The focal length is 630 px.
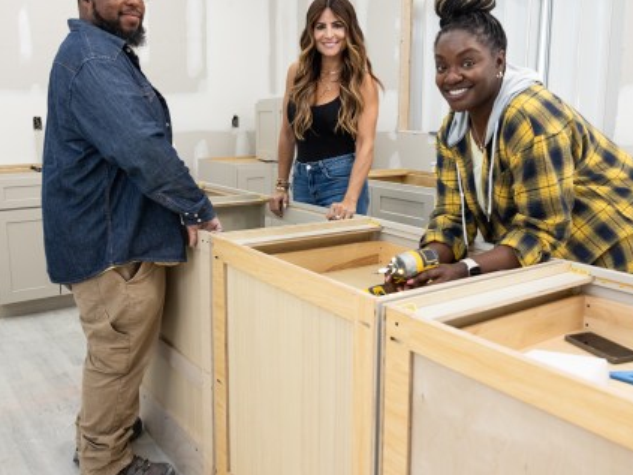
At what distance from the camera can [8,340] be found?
318 cm

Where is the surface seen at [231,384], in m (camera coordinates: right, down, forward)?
(-0.22, 0.38, 1.64)

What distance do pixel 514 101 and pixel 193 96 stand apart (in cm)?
356

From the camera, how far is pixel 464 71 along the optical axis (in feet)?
4.24

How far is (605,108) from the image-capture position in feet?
9.99

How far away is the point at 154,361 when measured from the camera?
214cm

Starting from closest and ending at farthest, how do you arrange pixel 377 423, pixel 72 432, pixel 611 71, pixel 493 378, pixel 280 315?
pixel 493 378 → pixel 377 423 → pixel 280 315 → pixel 72 432 → pixel 611 71

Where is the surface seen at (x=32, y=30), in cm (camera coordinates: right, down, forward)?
(-175, -127, 381)

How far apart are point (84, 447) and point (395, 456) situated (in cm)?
118

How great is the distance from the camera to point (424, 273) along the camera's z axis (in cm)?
133

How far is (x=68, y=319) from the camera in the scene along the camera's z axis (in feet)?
11.5

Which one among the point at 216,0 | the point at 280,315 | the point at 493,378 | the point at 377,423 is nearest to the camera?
the point at 493,378

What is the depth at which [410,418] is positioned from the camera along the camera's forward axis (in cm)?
107

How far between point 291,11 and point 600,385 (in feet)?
14.7

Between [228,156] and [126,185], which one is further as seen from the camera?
[228,156]

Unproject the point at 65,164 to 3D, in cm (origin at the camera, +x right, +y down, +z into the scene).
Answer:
(-68, -20, 168)

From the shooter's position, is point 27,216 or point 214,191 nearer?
point 214,191

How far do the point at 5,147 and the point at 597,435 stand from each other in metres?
3.87

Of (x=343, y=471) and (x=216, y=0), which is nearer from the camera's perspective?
(x=343, y=471)

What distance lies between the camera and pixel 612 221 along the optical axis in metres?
1.41

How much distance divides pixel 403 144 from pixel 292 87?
6.21 feet

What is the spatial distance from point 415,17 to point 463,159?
8.89 ft

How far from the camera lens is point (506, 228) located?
147cm
